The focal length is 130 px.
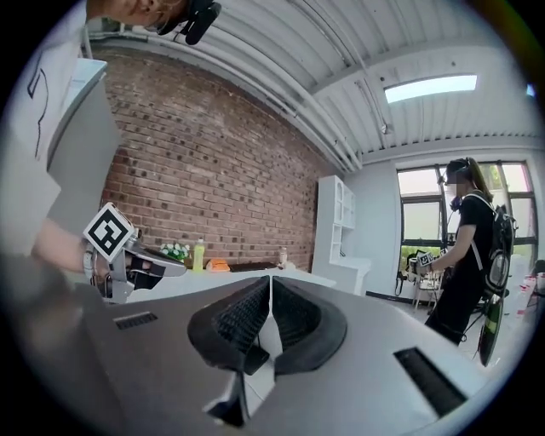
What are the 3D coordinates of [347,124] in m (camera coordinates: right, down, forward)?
(1.220, -1.501, 1.699)

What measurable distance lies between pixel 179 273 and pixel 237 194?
89.2 cm

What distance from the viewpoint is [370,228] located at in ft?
6.827

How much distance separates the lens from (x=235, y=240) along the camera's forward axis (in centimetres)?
101.6

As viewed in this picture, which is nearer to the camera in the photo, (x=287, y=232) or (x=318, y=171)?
(x=287, y=232)

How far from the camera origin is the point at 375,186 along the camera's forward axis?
2.128m

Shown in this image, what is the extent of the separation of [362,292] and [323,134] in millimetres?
2455

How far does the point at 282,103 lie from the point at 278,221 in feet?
4.444

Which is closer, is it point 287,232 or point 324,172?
point 287,232

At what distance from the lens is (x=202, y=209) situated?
852 mm

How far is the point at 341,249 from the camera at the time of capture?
2272 mm

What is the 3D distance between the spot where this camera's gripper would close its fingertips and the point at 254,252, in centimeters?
107.6

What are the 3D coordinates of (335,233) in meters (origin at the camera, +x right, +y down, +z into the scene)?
(0.798, 0.243, 1.562)

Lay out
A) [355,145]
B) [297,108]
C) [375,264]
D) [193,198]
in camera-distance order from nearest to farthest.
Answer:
[193,198] < [297,108] < [375,264] < [355,145]

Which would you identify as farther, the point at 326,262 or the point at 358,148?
the point at 358,148

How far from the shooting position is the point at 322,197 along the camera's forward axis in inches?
66.27

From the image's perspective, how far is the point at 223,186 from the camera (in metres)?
0.959

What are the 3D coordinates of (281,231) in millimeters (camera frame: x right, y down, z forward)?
(84, 173, 1357)

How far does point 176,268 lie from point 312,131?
6.735 ft

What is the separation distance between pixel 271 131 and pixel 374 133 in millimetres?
1942

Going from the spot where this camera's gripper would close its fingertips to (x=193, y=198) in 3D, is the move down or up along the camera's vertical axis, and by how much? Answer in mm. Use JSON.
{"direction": "up", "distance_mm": 167}

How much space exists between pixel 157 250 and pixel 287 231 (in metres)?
1.186

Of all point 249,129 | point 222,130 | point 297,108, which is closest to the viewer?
point 222,130

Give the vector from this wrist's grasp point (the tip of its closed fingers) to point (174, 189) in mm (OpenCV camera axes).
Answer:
(-658, -224, 619)

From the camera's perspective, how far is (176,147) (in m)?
0.717

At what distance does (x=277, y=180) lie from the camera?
1332mm

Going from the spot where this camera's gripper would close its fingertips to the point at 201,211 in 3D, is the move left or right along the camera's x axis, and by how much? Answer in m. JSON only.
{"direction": "left", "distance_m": 0.509}
